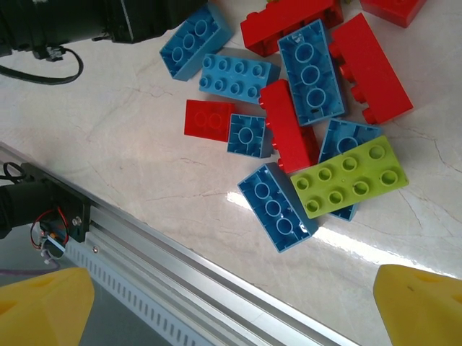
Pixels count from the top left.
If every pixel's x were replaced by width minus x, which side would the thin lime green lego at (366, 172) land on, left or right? Left.
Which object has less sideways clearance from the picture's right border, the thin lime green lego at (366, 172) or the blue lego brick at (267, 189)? The thin lime green lego.
